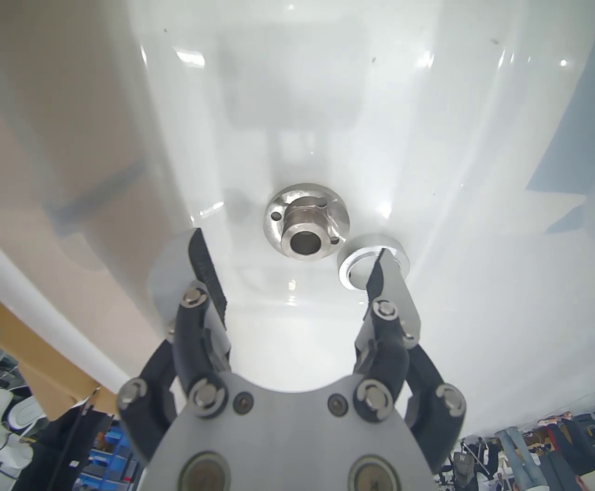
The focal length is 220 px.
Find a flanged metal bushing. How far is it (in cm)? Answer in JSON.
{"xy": [307, 219], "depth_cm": 12.8}
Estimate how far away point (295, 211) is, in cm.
13.2
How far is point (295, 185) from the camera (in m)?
0.135
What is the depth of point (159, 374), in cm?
7.2
